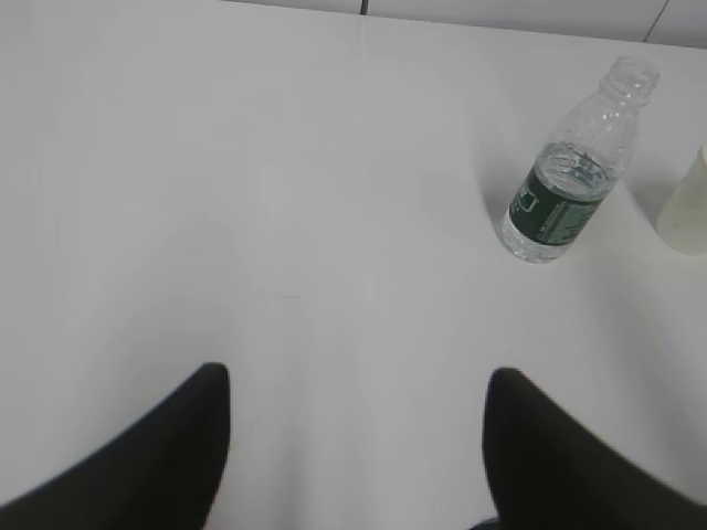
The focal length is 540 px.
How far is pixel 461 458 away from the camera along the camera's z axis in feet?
1.084

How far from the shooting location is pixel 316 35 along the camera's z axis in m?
0.614

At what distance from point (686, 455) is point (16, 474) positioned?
15.68 inches

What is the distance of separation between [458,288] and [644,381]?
139mm

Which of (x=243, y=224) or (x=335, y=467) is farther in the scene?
(x=243, y=224)

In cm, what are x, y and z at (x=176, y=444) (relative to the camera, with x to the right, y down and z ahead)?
(-2.8, 3.1, 8.6)

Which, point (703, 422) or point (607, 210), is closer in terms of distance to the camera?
point (703, 422)

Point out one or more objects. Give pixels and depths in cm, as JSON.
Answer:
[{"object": "bottle", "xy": [563, 188], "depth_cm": 37.1}]

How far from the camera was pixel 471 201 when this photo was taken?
472 mm

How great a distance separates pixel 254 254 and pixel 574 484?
0.349 metres

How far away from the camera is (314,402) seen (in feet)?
1.123

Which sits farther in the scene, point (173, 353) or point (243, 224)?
point (243, 224)

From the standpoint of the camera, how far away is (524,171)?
19.90 inches

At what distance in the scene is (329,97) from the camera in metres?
0.544

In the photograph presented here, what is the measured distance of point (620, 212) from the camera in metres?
0.484

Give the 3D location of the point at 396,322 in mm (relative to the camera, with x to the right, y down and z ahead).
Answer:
(30, 54, 386)

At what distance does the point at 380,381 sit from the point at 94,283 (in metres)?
0.208

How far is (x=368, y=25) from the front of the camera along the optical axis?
2.101 feet
